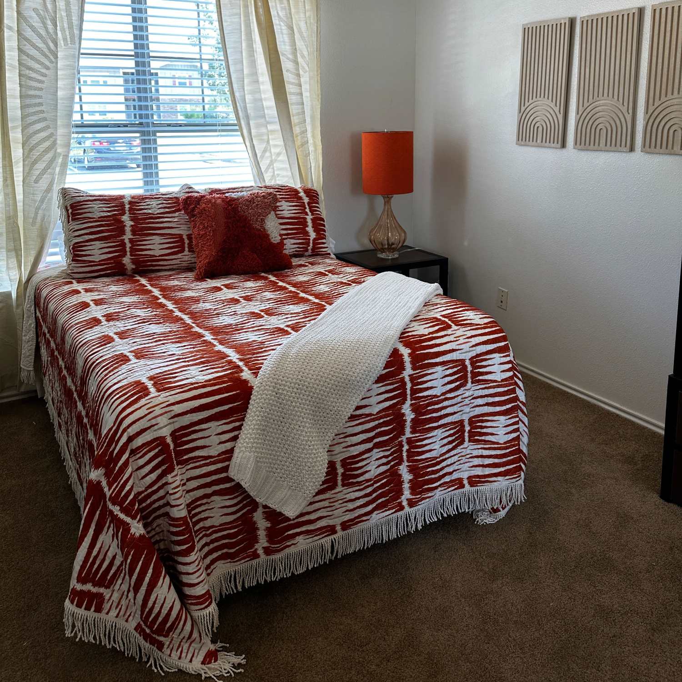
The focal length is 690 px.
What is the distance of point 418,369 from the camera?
1.94 metres

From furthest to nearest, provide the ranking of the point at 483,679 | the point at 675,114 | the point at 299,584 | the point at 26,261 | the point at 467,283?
the point at 467,283 > the point at 26,261 > the point at 675,114 > the point at 299,584 > the point at 483,679

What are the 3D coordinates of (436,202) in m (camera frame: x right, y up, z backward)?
(0.52, 0.76, -3.79)

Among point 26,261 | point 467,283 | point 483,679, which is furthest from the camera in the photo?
point 467,283

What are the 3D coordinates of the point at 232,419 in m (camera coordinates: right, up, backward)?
(-0.27, -0.19, -1.71)

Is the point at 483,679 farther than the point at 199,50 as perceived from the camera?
No

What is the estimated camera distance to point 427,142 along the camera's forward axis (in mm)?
3775

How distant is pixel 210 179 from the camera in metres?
3.46

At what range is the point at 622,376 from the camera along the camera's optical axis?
2.86m

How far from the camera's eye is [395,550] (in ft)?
6.73

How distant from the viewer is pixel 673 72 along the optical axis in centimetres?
241

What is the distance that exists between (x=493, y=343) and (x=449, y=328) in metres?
0.14

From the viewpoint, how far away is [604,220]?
9.23ft

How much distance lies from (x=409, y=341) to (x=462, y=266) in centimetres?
184

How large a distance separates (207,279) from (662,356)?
181cm

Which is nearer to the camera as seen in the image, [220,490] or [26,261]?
[220,490]

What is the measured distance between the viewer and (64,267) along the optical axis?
3016 mm

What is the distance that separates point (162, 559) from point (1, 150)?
6.58ft

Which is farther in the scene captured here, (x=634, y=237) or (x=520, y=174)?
(x=520, y=174)

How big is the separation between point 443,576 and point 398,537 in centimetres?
20

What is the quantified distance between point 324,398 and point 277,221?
1397 mm

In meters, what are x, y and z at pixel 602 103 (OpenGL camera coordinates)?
(1.02, 0.93, -2.71)

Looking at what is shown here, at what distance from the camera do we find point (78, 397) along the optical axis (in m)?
2.05
